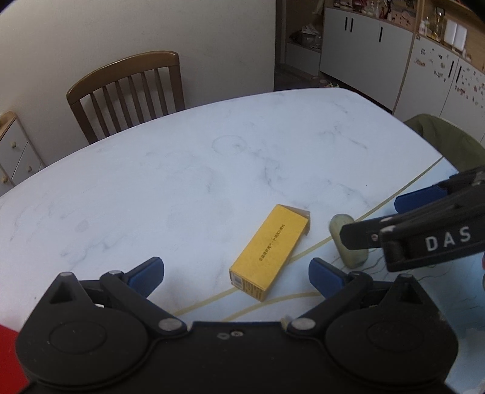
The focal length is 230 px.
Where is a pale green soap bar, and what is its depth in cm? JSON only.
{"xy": [351, 257], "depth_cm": 17.0}
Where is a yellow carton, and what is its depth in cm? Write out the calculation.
Location: (268, 251)
Opposite edges: (252, 237), (289, 261)
Apparent span = √((289 − 252)² + (261 − 237)²) = 44 px
True span ≈ 3.2 cm
Distance from the camera = focal length × true span / apparent span = 230 × 3.2 / 44 = 16.7 cm
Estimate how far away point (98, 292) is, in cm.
7.6
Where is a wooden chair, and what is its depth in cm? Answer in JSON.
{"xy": [124, 68], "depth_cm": 63.2}
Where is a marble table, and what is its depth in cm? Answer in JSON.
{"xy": [188, 169], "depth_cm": 25.8}
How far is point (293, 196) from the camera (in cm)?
22.9
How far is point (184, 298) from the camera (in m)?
0.167
